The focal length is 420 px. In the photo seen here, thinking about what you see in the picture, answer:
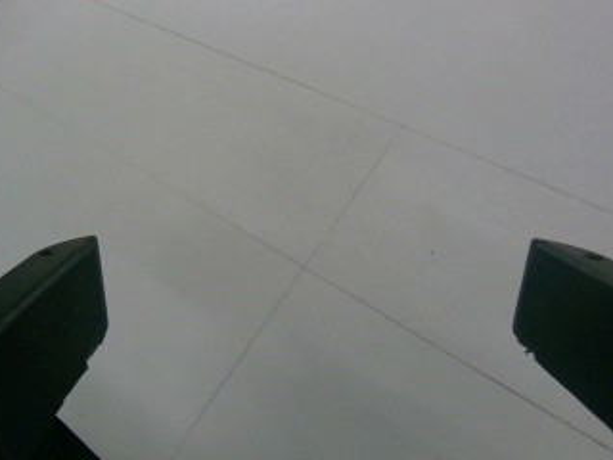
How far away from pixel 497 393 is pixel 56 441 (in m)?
0.172

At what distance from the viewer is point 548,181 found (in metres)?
0.200

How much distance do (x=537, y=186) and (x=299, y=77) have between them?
134mm

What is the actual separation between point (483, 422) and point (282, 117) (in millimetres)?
167

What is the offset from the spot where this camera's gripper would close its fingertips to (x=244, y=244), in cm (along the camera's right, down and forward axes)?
(-2.8, 0.0, 8.1)

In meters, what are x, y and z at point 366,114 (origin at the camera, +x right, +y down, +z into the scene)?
(0.031, -0.061, 0.224)

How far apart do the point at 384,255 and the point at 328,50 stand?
0.133m

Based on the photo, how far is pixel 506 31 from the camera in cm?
24.4

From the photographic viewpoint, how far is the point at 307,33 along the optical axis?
255mm

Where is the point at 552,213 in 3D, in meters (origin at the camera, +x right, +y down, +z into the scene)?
(0.107, -0.007, 0.192)

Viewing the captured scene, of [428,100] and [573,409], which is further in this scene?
[428,100]

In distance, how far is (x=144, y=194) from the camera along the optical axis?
0.209 meters

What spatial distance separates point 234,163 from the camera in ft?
0.703

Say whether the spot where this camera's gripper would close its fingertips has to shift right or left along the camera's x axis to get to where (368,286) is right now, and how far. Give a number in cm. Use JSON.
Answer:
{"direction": "right", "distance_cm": 2.8}

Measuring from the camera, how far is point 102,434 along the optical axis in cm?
15.9

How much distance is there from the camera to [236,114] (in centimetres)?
23.0

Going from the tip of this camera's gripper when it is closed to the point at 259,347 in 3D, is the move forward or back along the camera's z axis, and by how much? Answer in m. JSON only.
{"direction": "forward", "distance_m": 0.059}

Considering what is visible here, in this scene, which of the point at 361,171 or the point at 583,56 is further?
the point at 583,56

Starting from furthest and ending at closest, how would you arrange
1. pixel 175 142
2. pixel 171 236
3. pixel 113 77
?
pixel 113 77 > pixel 175 142 > pixel 171 236

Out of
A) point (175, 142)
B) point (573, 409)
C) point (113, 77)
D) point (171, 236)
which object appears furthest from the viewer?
point (113, 77)

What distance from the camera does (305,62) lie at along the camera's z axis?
244 millimetres

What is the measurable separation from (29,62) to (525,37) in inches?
12.04

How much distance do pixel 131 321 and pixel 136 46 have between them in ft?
0.595

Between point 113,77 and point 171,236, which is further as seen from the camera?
point 113,77

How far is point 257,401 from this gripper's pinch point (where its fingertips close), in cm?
8.1

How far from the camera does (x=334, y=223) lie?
19.6cm

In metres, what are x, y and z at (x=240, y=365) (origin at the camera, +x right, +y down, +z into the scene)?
(-0.027, 0.055, 0.169)
